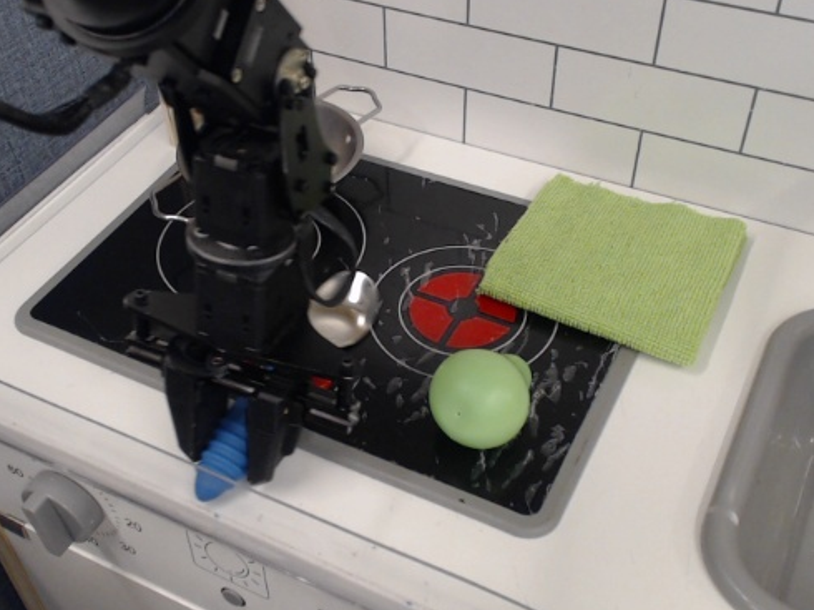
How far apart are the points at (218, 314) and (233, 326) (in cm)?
0.7
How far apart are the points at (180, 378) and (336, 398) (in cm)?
6.4
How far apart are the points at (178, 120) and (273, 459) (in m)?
0.141
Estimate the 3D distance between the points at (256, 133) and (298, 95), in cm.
3.7
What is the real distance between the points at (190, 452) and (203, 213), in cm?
11.6
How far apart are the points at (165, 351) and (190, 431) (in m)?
0.035
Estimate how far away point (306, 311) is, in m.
0.411
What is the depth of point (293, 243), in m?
0.368
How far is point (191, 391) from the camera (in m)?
0.403
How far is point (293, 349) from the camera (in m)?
0.389
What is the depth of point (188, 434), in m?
0.418
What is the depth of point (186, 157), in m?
0.356
